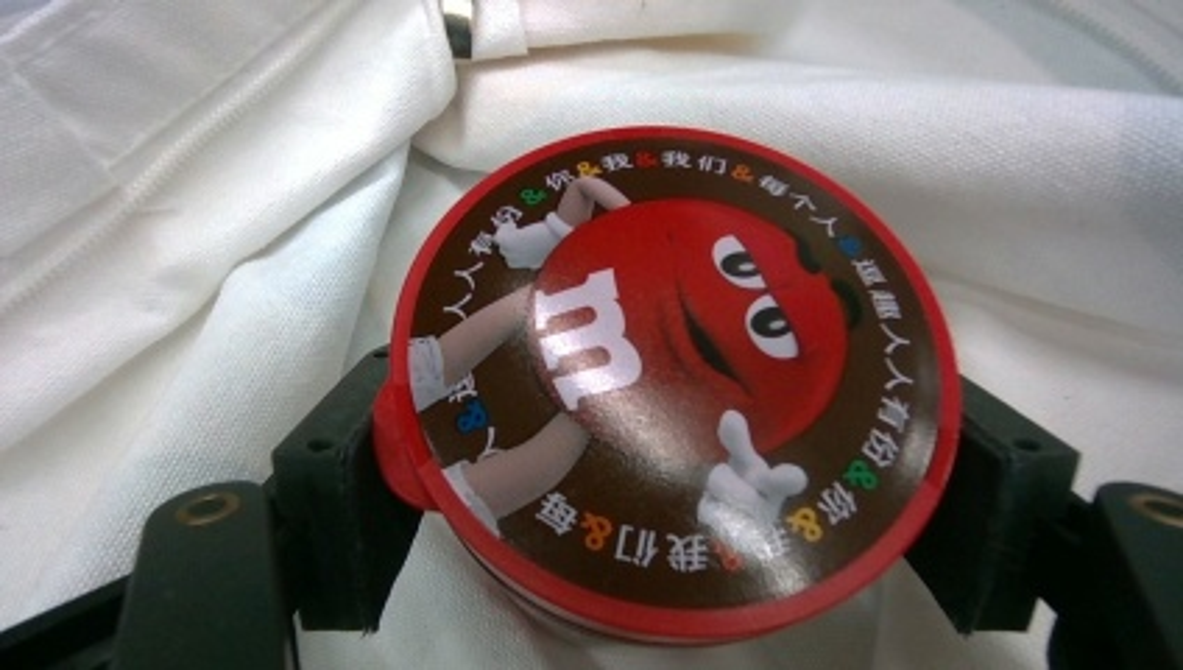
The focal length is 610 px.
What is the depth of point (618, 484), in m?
0.062
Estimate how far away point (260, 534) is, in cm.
6.0
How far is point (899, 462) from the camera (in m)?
0.063
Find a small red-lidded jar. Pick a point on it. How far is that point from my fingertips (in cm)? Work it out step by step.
Where the fingertips would meet: at (638, 370), depth ≈ 11.2 cm
Small red-lidded jar: at (668, 411), depth ≈ 6.5 cm
Ahead = object depth − fingertip depth = 6.5 − 11.2 = -4.7 cm
Right of the fingertips ≈ -0.1 cm
Down from the fingertips ≈ 0.2 cm
Straight-line distance = √(ahead² + right² + down²) = √((-4.7)² + (-0.1)² + 0.2²) = 4.7 cm
